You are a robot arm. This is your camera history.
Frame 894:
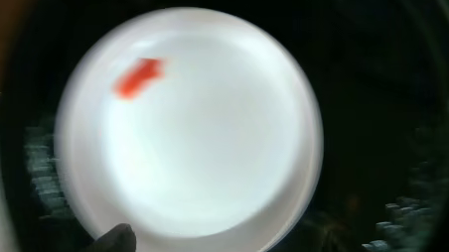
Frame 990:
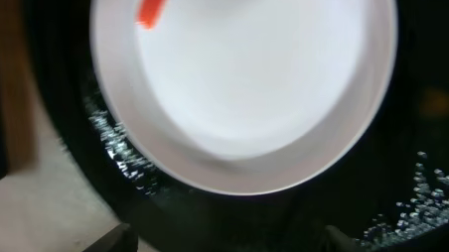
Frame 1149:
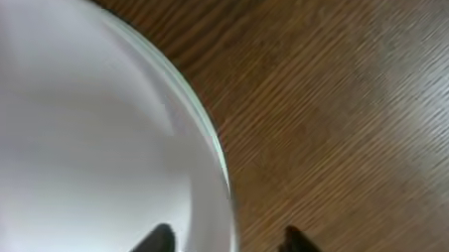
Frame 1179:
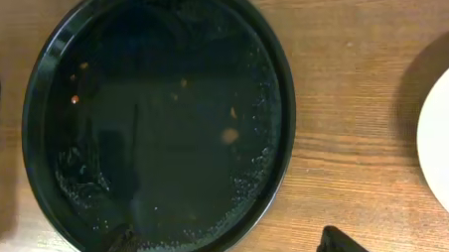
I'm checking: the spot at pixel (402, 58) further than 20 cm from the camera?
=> Yes.
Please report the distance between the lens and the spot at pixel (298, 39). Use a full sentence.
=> The distance between the camera and the spot at pixel (298, 39) comes out to 35.8 cm.
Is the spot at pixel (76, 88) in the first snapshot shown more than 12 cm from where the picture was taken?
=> Yes.
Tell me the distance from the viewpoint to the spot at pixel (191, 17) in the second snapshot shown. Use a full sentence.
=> Seen from the camera, the spot at pixel (191, 17) in the second snapshot shown lies at a depth of 21.4 cm.
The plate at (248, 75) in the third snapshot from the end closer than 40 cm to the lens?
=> Yes.
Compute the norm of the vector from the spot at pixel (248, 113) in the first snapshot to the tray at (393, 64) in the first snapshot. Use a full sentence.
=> The Euclidean distance from the spot at pixel (248, 113) in the first snapshot to the tray at (393, 64) in the first snapshot measures 10.5 cm.
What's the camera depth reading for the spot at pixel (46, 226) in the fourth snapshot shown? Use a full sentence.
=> The depth at the spot at pixel (46, 226) in the fourth snapshot shown is 43.5 cm.
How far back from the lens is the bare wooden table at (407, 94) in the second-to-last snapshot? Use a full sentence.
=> The estimated depth of the bare wooden table at (407, 94) in the second-to-last snapshot from the camera is 14.7 cm.
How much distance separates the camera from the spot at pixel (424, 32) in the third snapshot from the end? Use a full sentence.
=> The spot at pixel (424, 32) in the third snapshot from the end appears at a camera distance of 16.7 cm.
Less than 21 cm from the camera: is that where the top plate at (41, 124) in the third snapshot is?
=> Yes.
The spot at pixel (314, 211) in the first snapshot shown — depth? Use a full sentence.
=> From where the picture was taken, the spot at pixel (314, 211) in the first snapshot shown is about 22.9 cm away.
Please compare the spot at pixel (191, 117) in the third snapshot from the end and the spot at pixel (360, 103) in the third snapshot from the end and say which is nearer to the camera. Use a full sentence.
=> Of the spot at pixel (360, 103) in the third snapshot from the end and the spot at pixel (191, 117) in the third snapshot from the end, the one nearer the lens is the spot at pixel (360, 103) in the third snapshot from the end.
